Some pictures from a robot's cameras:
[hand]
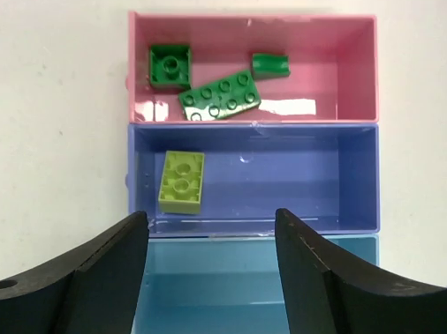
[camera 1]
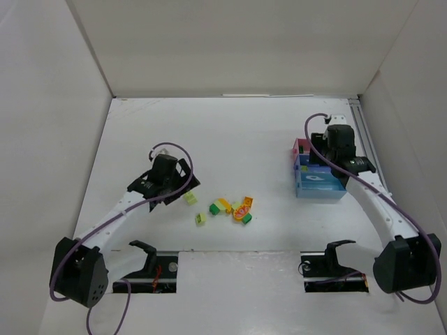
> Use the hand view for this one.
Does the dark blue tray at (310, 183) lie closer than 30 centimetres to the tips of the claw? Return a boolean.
True
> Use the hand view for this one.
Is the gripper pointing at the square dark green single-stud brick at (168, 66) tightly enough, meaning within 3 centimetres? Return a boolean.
False
